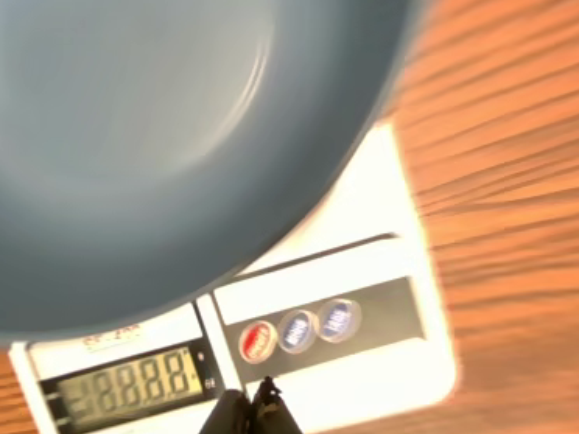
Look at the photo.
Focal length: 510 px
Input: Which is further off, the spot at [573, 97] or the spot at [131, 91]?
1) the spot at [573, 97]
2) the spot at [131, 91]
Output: 1
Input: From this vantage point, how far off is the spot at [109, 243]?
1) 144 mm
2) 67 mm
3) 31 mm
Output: 1
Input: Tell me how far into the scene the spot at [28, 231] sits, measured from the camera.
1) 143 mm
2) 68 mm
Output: 1
